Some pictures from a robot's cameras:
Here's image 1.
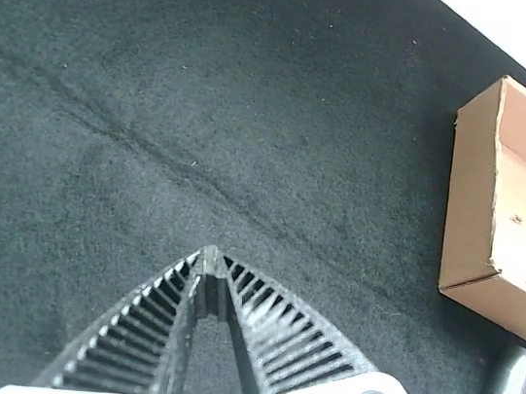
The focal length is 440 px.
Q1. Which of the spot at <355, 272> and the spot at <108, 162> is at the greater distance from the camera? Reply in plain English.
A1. Looks like the spot at <355, 272>.

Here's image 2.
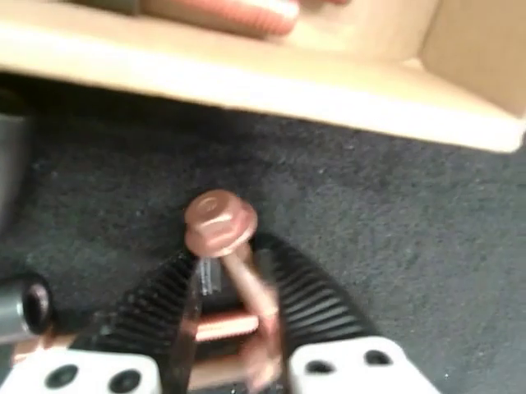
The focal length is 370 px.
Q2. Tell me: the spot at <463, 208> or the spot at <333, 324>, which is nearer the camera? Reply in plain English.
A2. Looks like the spot at <333, 324>.

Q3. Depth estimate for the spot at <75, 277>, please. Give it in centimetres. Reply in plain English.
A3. That's 13.7 cm.

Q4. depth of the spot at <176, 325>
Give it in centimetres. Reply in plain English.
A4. Its depth is about 8.7 cm.

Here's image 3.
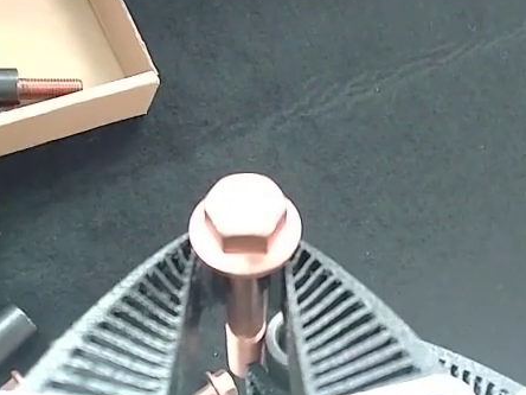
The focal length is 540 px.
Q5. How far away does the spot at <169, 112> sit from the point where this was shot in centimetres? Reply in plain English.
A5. That's 31.3 cm.

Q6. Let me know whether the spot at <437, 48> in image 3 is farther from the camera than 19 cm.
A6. Yep

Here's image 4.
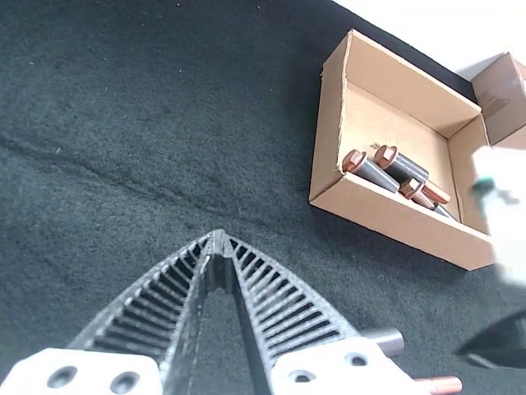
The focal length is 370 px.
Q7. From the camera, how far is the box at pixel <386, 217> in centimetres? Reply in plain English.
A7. Looks like 24.9 cm.

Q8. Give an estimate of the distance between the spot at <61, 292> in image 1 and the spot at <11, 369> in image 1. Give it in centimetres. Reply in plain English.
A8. Estimated: 3.0 cm.

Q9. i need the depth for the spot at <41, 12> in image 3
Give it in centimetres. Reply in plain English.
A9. Depth: 29.2 cm.

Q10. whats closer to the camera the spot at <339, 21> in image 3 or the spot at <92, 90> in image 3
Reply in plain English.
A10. the spot at <92, 90> in image 3

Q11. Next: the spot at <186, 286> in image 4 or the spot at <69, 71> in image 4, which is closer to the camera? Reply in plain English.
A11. The spot at <186, 286> in image 4 sits closer.

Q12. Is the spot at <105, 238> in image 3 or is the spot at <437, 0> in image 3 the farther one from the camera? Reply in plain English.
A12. The spot at <437, 0> in image 3 is further away.

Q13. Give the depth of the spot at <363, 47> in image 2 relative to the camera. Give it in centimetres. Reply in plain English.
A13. About 11.4 cm.

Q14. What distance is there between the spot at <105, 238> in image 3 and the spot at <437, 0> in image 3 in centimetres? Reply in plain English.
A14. Somewhere around 35.8 cm.

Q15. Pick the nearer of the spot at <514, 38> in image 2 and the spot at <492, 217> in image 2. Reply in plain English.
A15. That's the spot at <514, 38> in image 2.

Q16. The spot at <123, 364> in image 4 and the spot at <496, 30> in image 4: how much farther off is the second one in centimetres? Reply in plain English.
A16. It's 32.0 cm farther away.

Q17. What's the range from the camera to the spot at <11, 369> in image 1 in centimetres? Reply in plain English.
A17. 15.1 cm or so.

